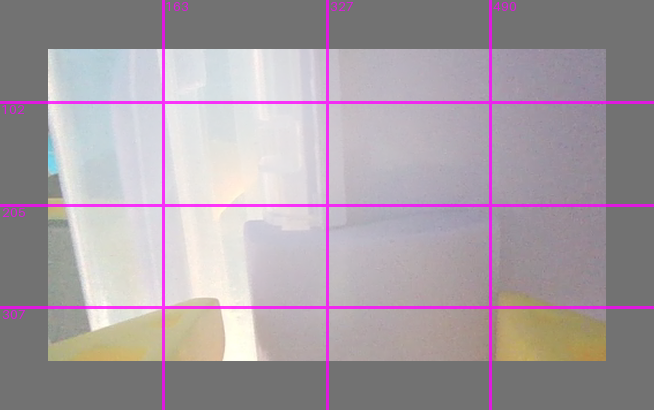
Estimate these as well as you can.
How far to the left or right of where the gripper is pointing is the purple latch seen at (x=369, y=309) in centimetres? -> right by 0.4
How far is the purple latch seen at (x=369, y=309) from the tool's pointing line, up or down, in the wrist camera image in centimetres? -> up by 1.2
